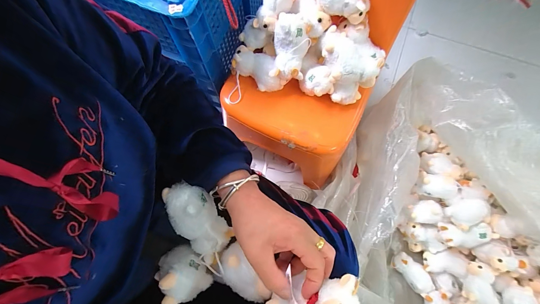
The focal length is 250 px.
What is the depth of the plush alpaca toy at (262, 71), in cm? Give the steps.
Endpoints: (235, 50), (283, 86)
Physical span ≈ 13.9 cm
Span in pixels = √((283 - 235)² + (86 - 50)²) = 60 px
Distance from the camera = focal length · physical span / span in pixels = 250 · 13.9 / 60 = 57.9 cm
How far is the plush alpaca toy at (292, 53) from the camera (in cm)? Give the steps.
Endpoints: (291, 13), (283, 85)
Physical span ≈ 15.3 cm
Span in pixels = √((291 - 283)² + (85 - 13)²) = 72 px
Distance from the camera = focal length · physical span / span in pixels = 250 · 15.3 / 72 = 53.1 cm
